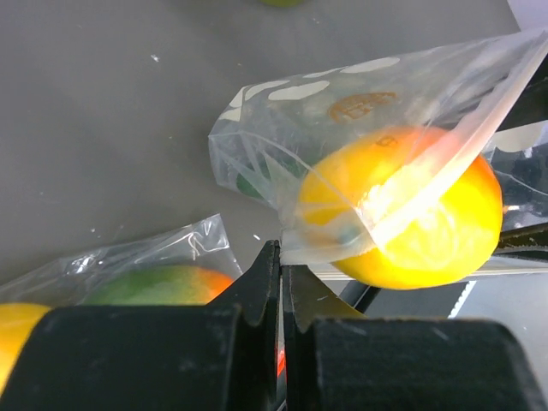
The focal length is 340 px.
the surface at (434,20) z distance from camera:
44.7 centimetres
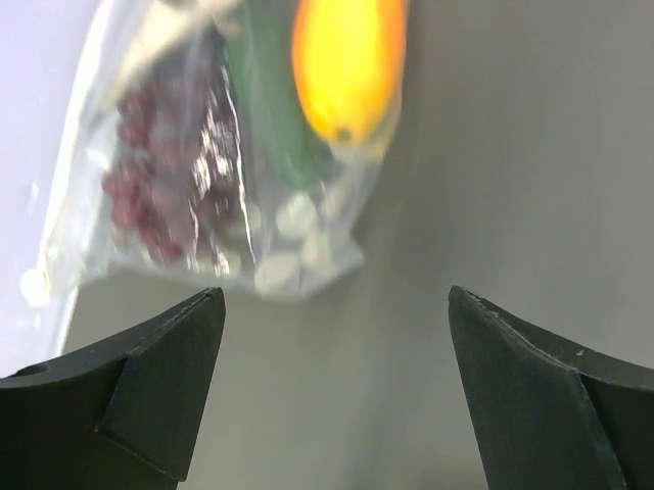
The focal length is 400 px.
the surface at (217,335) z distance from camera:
13.9 centimetres
